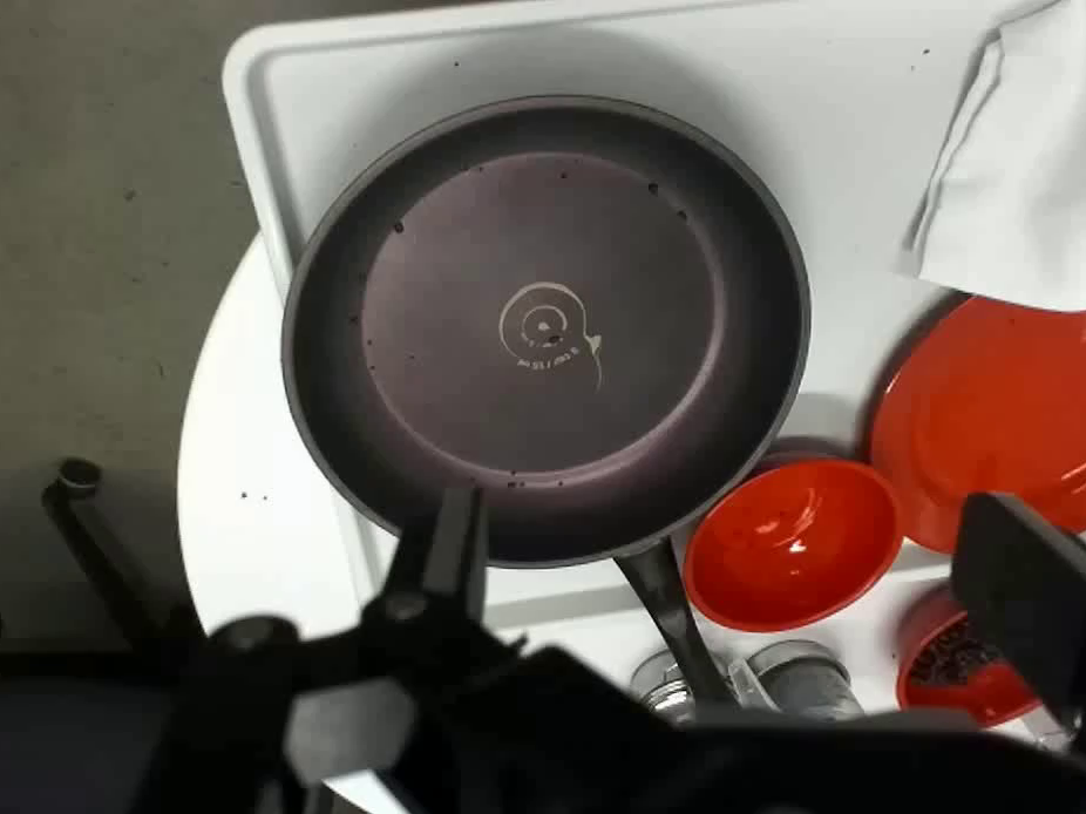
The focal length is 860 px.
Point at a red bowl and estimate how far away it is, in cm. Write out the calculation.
Pixel: (794, 544)
Opposite edges: (691, 596), (892, 495)
Size in the image = √((892 − 691)² + (596 − 495)²) = 225 px
Real size ≈ 16.1 cm
Distance from the camera = focal length × real size ÷ size in the image = 860 × 16.1 ÷ 225 = 61.5 cm
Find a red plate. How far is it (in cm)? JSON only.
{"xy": [1046, 405], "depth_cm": 64.2}
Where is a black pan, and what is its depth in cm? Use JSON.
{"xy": [543, 340], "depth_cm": 56.4}
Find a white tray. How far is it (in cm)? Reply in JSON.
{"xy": [866, 107], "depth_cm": 51.4}
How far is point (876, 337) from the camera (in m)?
0.594
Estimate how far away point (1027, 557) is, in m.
0.135
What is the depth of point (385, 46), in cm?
46.9
